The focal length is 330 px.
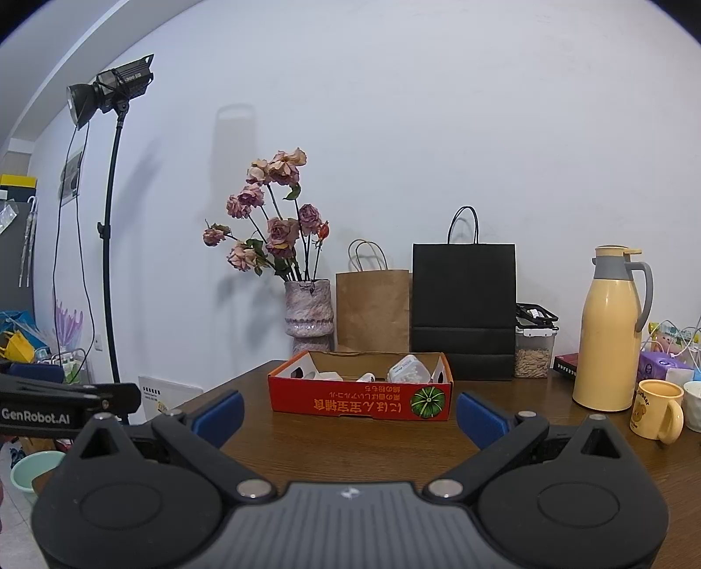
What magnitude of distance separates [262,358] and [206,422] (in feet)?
3.222

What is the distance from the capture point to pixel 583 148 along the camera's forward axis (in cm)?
67.3

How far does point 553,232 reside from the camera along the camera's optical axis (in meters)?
0.745

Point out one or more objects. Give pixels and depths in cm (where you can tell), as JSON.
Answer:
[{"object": "yellow thermos", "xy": [609, 333], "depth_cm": 45.5}, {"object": "yellow bear mug", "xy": [657, 409]}]

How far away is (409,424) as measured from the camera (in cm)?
52.2

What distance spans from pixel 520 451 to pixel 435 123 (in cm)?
95.5

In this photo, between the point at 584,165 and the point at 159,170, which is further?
the point at 159,170

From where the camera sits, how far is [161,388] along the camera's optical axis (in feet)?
3.920

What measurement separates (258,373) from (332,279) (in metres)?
0.338

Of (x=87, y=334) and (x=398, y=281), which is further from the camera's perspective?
(x=87, y=334)

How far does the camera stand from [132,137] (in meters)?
1.129

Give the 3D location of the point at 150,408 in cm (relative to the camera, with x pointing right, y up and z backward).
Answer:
(-92.0, -42.1, -123.8)

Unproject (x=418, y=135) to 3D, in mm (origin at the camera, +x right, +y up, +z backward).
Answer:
(190, 516, -813)

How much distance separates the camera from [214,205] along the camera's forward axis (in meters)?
1.026

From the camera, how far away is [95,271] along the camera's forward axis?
1278 mm

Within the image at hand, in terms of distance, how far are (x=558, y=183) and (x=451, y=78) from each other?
0.444 m

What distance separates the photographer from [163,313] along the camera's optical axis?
1153 mm

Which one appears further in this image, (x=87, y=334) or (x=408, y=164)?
(x=87, y=334)
